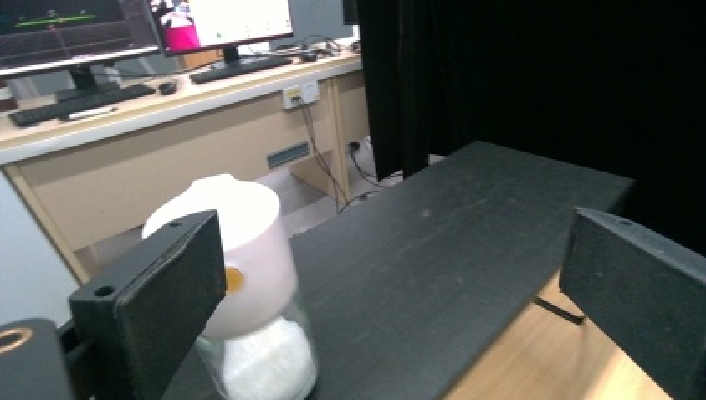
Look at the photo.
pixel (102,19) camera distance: 154.5 cm
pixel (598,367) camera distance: 47.0 cm
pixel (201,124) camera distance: 145.8 cm
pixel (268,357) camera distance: 19.5 cm
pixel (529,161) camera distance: 45.2 cm
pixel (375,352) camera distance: 23.8 cm
